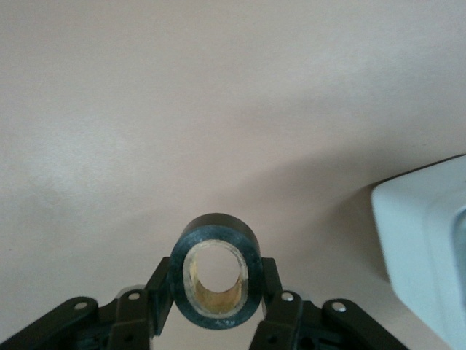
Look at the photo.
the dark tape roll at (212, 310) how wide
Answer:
4.5 cm
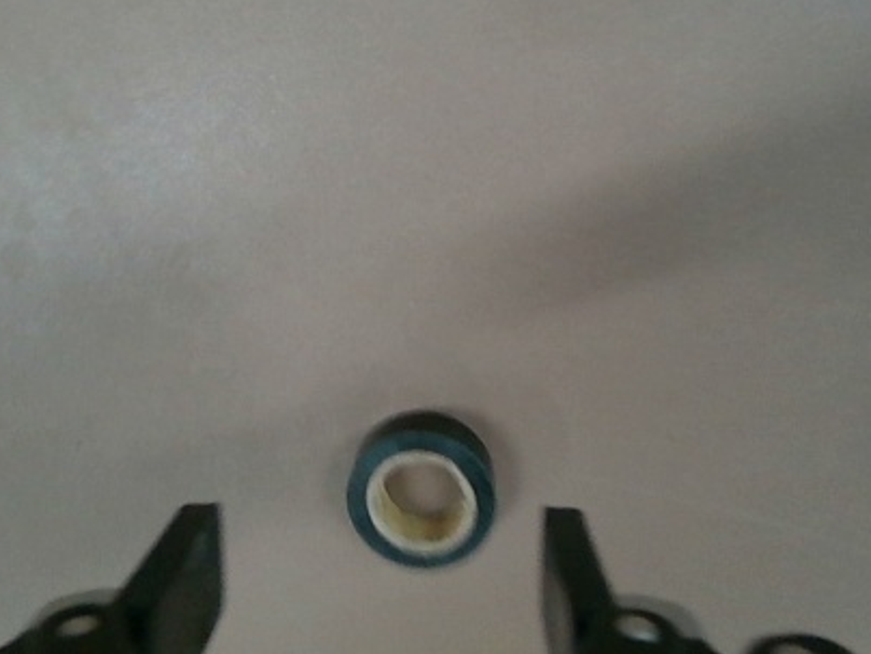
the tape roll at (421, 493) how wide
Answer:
5.1 cm
